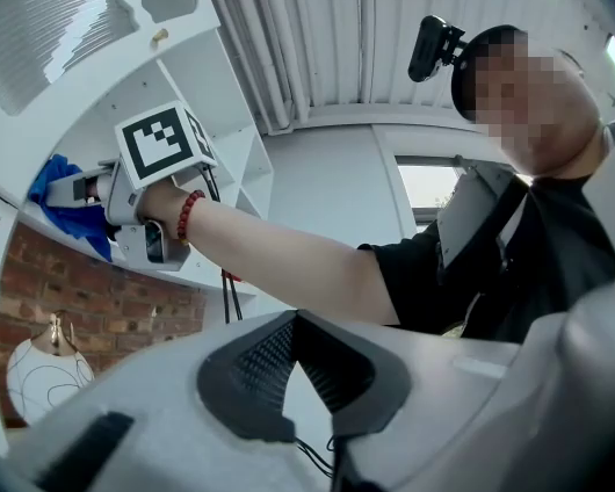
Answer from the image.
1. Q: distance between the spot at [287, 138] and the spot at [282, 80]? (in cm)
Just about 53.3cm.
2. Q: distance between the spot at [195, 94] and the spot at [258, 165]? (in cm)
Just about 44.9cm.
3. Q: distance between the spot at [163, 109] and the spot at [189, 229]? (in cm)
Just about 12.1cm.
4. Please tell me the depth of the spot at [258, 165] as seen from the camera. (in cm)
About 82.8cm from the camera.
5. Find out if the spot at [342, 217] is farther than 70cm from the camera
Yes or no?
Yes.
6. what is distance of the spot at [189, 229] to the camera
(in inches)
Maybe 6.3in.
